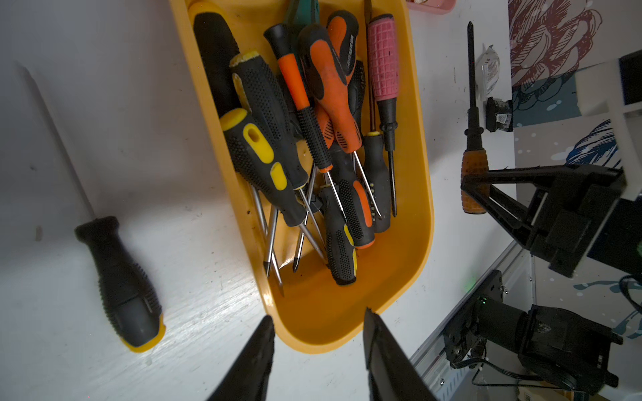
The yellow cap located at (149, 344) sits 0.109 metres from the gripper's fingertips.
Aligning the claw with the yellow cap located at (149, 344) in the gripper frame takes 0.099 metres to the left and 0.043 metres down.
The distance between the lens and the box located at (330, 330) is 0.157 metres.
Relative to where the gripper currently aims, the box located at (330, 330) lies 0.008 metres to the right and 0.061 metres down.
